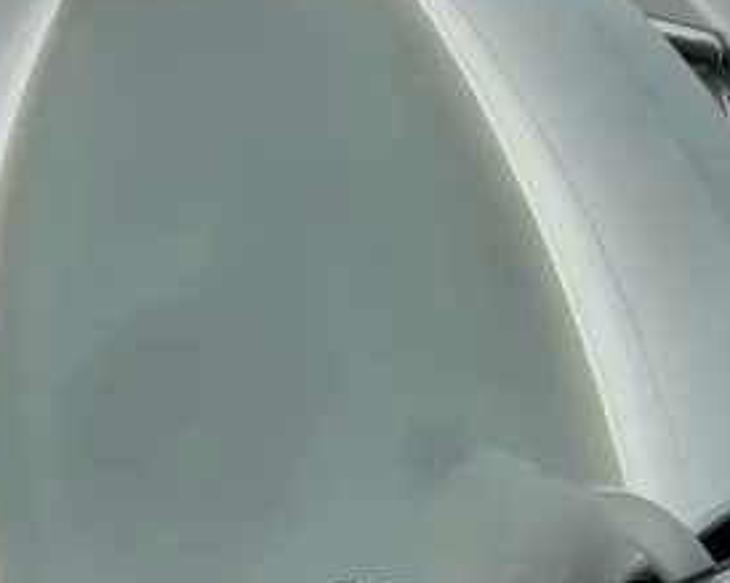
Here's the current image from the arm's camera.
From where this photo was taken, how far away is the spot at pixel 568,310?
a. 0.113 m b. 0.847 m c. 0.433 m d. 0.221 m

c

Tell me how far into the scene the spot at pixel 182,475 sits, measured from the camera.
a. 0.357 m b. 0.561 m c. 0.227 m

a

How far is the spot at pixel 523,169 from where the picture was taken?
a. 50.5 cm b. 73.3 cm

a

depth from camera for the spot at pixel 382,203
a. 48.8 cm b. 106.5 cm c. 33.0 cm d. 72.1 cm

a

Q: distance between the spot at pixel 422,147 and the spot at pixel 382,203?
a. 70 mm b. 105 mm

b

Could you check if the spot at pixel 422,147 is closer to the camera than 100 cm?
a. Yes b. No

a

